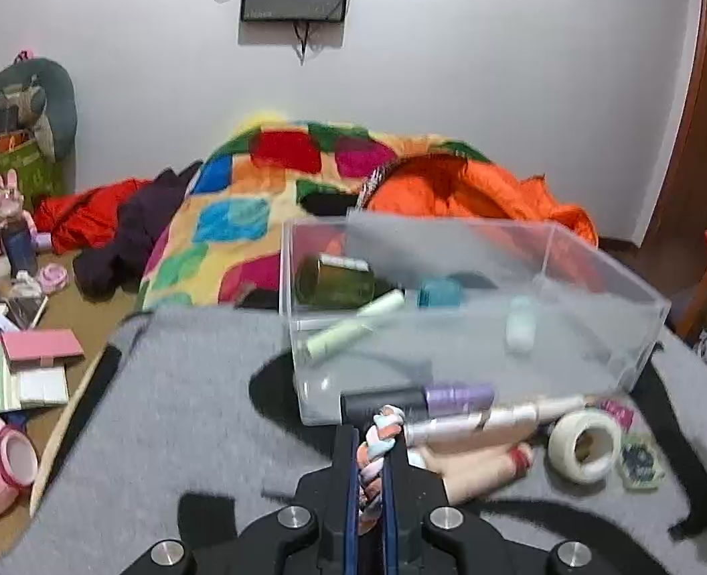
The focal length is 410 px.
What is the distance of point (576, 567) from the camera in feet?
0.176

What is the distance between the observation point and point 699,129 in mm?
1524

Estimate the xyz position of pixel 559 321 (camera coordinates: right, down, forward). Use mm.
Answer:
(119, 17, 217)

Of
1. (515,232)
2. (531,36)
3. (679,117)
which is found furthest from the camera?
(679,117)

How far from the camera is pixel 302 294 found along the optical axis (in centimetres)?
31.2

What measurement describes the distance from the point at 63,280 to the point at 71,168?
110.7cm

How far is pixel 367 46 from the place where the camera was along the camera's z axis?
149.8 centimetres

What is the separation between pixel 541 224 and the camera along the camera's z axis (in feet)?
1.196

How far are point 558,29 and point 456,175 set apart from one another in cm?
160.2

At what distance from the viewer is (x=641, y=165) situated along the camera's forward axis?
1914 millimetres

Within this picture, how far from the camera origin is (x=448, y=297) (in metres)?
0.338

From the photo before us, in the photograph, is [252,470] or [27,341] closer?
[252,470]

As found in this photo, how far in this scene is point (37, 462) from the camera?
0.408 m

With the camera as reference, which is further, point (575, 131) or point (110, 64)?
point (575, 131)

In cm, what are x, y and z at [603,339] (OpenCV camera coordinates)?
(16.3, 3.0, 23.2)

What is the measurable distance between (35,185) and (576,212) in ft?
5.787

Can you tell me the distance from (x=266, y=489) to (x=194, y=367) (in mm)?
114
